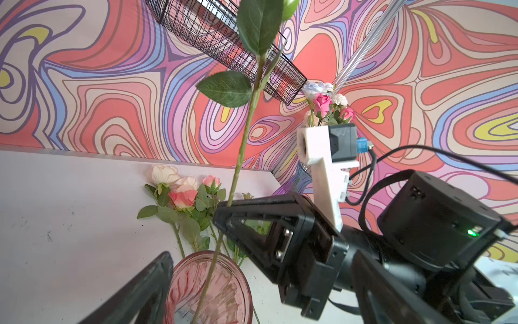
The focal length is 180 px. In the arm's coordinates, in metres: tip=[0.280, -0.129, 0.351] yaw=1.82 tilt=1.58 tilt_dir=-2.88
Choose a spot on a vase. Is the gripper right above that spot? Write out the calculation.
Vase: at (227, 305)
Where the gripper would land: below the image
Gap right in the image ≈ 0.051 m
Gap up in the image ≈ 0.061 m
Image right, in the arm's axes = (cos(yaw), sin(yaw)) = (cos(1.82), sin(1.82)) = (-0.247, 0.969)
Image up, in the arm's axes = (-sin(yaw), cos(yaw)) = (-0.969, -0.247)
Move = gap right × image right + gap up × image up = 0.051 × (-0.247, 0.969) + 0.061 × (-0.969, -0.247) = (-0.072, 0.034) m
Target = tip + move = (0.280, -0.129) + (-0.072, 0.034) = (0.208, -0.095) m
Length of the move = √((-0.072)² + 0.034²) = 0.080 m
Lined up (within 0.02 m)? 0.080 ≥ 0.02, so no
